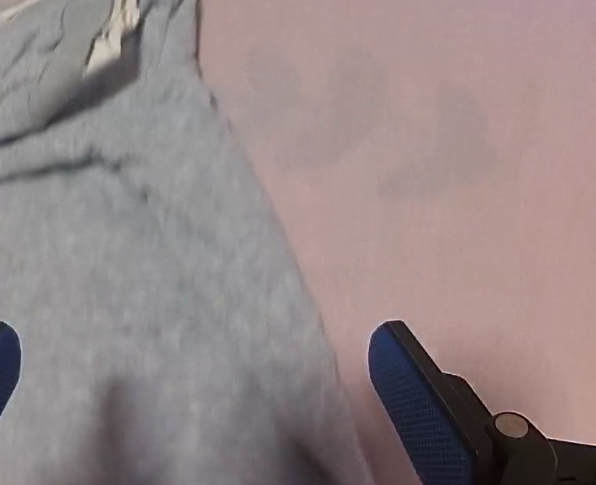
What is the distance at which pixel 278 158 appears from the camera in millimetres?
206

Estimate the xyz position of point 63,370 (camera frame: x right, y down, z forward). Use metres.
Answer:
(-0.084, 0.050, 0.159)

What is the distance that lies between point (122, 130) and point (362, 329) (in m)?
0.14

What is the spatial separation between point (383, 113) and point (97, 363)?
16.1 cm

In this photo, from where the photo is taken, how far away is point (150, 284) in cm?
17.6

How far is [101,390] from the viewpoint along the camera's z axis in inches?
6.09

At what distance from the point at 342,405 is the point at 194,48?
20.3cm

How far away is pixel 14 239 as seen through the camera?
0.19 metres

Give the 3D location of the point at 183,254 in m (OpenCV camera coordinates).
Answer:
(-0.043, 0.005, 0.180)

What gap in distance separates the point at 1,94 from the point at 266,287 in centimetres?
18.8

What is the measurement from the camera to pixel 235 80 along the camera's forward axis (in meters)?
0.24

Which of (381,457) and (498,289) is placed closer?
(381,457)

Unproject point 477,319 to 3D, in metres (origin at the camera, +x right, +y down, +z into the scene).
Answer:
(0.064, 0.028, 0.163)

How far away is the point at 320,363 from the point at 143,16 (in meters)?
0.21

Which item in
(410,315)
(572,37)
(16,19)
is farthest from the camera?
(16,19)

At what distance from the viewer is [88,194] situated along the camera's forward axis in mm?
203

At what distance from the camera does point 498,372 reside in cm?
15.3

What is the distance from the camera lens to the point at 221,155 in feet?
0.67

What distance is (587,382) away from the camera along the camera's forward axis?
0.478 ft

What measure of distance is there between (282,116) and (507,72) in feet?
0.39

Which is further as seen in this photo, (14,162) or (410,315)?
(14,162)

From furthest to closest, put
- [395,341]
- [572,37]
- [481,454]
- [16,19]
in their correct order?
[16,19]
[572,37]
[395,341]
[481,454]

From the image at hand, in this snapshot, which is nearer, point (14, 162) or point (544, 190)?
point (544, 190)
